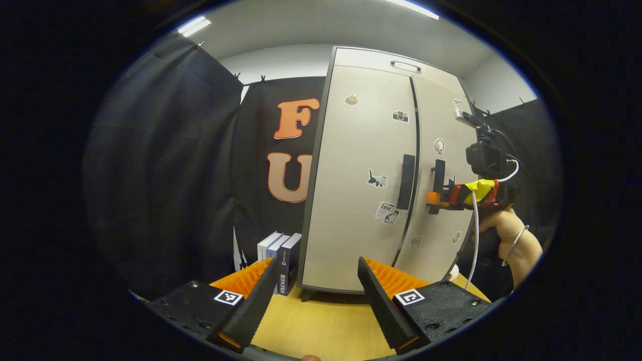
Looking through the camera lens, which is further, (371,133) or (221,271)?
(221,271)

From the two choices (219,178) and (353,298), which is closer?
(353,298)

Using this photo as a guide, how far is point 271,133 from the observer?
3.132ft

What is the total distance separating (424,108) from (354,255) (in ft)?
1.74

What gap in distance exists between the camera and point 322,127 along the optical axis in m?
0.40

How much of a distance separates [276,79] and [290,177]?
0.87m

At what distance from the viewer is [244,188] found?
3.211 feet

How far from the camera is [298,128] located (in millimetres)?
929

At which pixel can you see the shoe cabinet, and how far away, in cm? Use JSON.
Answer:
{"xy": [371, 170], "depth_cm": 38.7}

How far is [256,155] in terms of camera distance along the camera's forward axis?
96.7 centimetres

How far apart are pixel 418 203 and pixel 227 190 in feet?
3.47

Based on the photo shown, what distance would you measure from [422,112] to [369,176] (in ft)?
0.92

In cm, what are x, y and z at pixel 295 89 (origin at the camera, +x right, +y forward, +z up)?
(-16.7, 93.1, 72.4)

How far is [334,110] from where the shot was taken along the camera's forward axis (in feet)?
1.30

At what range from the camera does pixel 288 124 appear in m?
0.94

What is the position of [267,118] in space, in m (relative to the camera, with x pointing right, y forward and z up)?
(-0.350, 0.958, 0.484)

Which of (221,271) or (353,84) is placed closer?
(353,84)

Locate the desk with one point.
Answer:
(321,326)

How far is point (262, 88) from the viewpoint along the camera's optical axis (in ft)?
3.16
